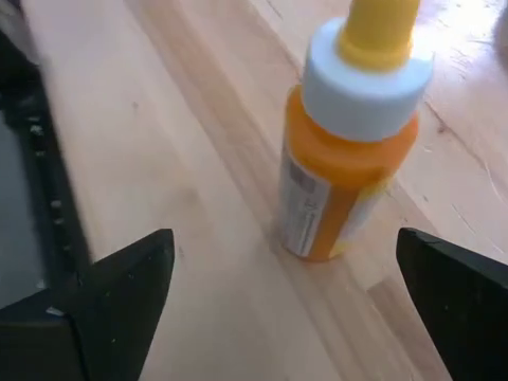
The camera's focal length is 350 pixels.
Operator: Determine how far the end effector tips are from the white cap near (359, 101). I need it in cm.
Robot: About 5.4 centimetres from the white cap near (359, 101).
